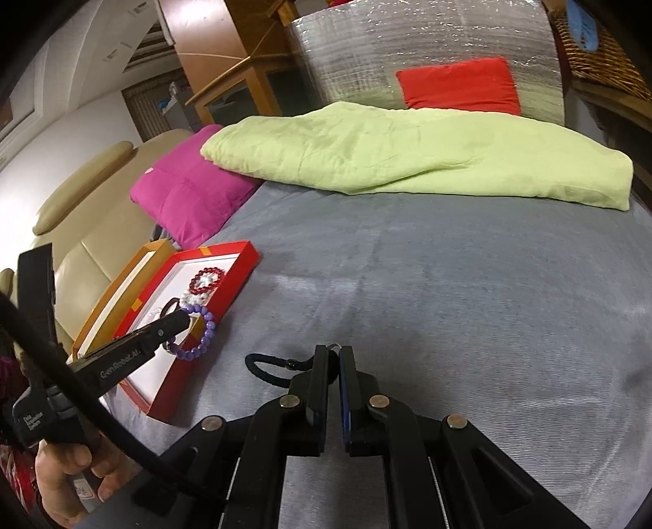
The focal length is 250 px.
Question: Okay, how far behind pixel (507, 375) does pixel (429, 131) sit (millimeters)?
Answer: 210

Question: Quick one: pixel (196, 430) or pixel (325, 492), which is farther out from the camera?
Answer: pixel (325, 492)

Question: Can you estimate how far pixel (366, 246) is from pixel (446, 212) (millimeters)?
Answer: 126

Question: I need to know: is pixel (311, 424) nearer the camera than pixel (446, 212) is? (Y/N)
Answer: Y

Question: Could you tell me how far apart pixel (507, 375) and pixel (311, 424) really are (millimeters)?
Answer: 159

Question: Estimate the camera's range to pixel (366, 246). Report lengths in millimeters.
Answer: 308

Question: Give the 3D distance separating pixel (429, 131) and pixel (325, 492). Report lengths in millimeters.
Answer: 509

